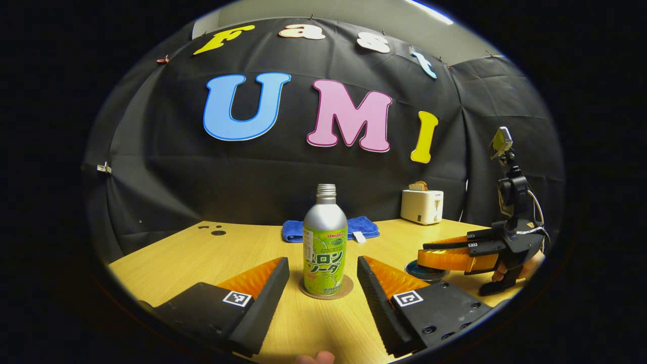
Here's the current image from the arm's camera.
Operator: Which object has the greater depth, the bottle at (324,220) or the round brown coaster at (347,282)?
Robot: the round brown coaster
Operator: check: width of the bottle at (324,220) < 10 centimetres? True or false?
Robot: true
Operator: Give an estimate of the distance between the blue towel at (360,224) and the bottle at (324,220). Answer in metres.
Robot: 0.431 metres
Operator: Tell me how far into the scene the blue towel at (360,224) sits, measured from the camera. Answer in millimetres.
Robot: 581 millimetres
